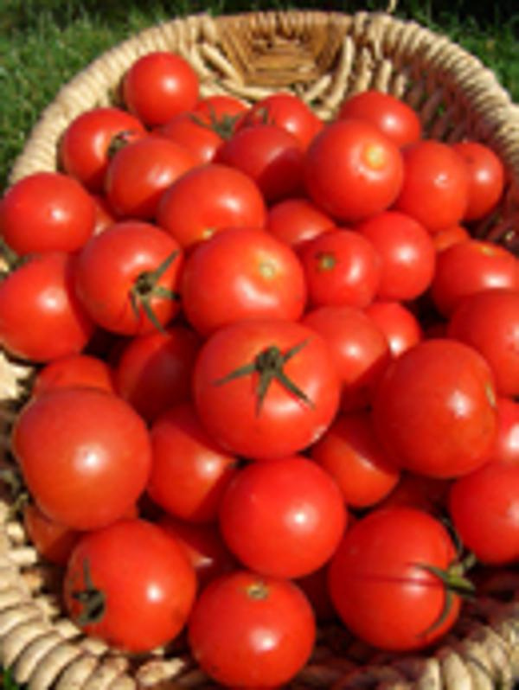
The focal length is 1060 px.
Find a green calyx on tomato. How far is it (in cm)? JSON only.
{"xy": [269, 373], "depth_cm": 31.3}
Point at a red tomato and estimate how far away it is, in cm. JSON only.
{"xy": [265, 386], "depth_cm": 31.3}
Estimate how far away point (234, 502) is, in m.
0.328
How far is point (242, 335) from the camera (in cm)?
32.2
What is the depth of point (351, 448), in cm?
34.9
